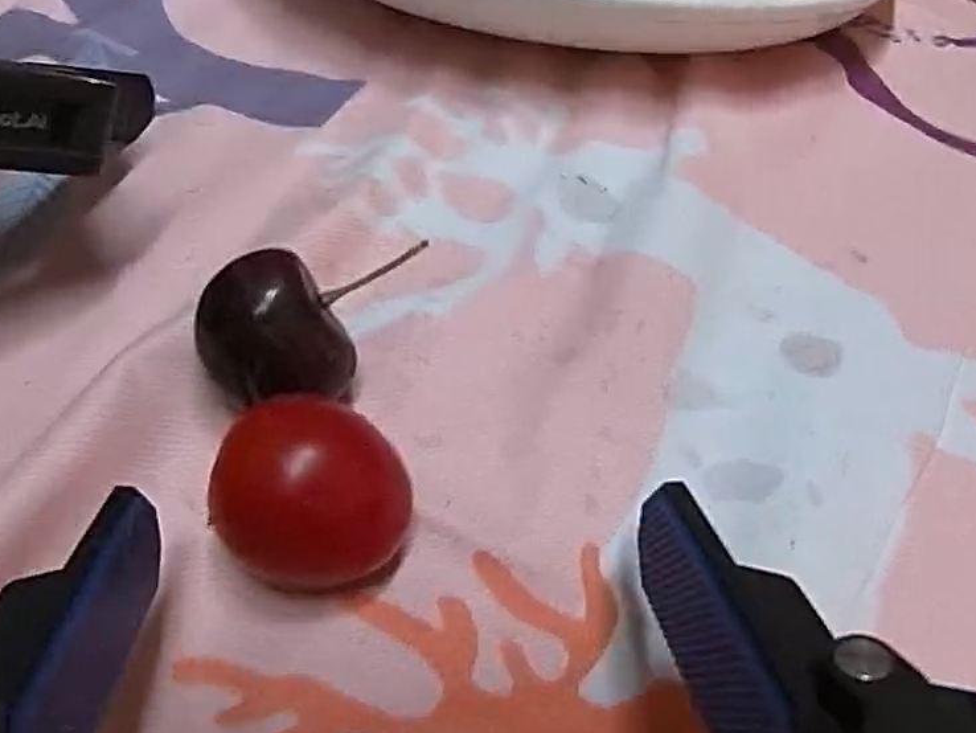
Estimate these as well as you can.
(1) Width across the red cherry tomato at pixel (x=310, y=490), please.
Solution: 1.2 inches.
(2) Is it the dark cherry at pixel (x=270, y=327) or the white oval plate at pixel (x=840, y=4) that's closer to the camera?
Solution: The dark cherry.
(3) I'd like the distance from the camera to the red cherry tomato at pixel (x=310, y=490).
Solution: 4.7 inches.
